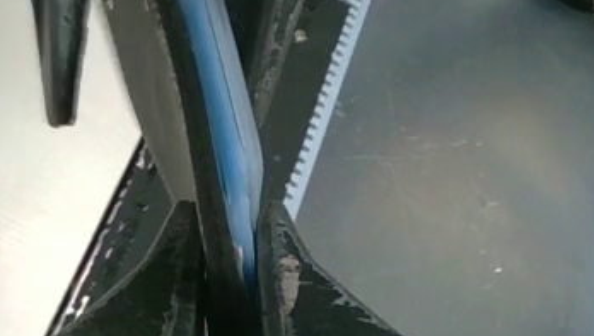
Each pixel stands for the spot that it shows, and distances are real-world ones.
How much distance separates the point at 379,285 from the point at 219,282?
491 mm

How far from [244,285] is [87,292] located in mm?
379

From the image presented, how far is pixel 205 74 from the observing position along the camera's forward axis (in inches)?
4.58

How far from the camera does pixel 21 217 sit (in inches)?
17.53

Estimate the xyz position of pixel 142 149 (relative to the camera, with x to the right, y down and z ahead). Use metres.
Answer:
(-0.107, -0.013, 0.503)

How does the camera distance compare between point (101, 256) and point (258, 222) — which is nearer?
point (258, 222)

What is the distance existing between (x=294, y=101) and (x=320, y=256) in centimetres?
12.2

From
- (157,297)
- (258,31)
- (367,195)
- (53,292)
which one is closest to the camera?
(157,297)

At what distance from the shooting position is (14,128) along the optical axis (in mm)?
456

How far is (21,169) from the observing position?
1.484 feet

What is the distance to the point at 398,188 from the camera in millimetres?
622

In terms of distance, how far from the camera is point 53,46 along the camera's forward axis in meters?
0.133

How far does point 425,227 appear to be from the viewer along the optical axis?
2.064 feet

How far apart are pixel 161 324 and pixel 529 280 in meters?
0.640

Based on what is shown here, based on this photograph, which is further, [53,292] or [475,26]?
[475,26]

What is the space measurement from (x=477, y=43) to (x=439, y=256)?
0.228 m

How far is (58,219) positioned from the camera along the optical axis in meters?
0.458

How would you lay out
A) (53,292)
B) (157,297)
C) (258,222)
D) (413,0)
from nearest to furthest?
(157,297)
(258,222)
(53,292)
(413,0)

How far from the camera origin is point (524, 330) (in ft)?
2.175

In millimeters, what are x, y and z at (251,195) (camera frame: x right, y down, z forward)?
(-7, 4, 115)

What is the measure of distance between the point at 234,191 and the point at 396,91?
554 mm

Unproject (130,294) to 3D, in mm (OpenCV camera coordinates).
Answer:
(-22, 16, 96)

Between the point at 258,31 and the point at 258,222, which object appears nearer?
the point at 258,222
